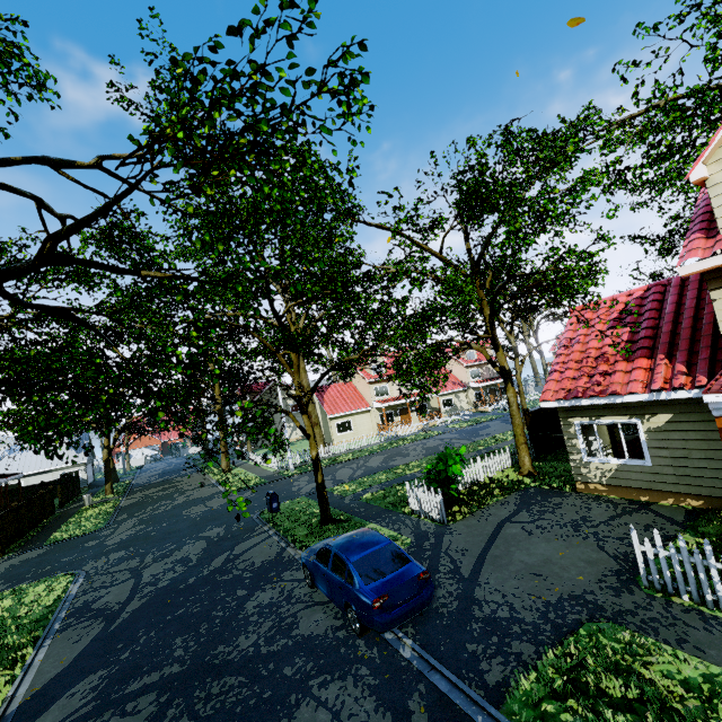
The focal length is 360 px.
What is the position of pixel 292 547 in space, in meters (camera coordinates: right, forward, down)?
(-2.47, 13.08, 6.76)

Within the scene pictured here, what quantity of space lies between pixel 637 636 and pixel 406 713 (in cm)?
402

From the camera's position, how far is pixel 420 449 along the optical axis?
28.1 metres

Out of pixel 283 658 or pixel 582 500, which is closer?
pixel 283 658

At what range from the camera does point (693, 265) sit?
8367 mm

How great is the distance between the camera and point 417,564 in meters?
7.94

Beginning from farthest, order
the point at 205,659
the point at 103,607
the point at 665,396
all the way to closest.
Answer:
1. the point at 103,607
2. the point at 665,396
3. the point at 205,659

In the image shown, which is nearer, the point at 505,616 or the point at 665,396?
the point at 505,616

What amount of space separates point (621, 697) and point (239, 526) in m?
15.3

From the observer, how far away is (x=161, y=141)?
4.91m

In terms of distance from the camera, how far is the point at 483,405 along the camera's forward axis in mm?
46094

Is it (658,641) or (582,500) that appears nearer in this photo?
(658,641)

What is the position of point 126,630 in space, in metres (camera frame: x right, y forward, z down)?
(-6.17, 9.51, 7.09)

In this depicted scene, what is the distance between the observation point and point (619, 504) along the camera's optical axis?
1092 centimetres

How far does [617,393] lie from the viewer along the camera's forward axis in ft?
35.4

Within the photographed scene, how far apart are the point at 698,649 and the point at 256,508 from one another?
18014 millimetres

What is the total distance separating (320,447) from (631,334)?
2580 cm

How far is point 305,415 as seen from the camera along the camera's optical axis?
1509cm

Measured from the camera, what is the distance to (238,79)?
11.8 ft

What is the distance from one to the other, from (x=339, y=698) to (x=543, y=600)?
14.4 ft

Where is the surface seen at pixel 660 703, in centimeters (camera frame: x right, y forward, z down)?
(407, 491, 465)

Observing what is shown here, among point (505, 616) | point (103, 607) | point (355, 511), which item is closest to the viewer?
point (505, 616)

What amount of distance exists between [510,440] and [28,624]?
24.4m
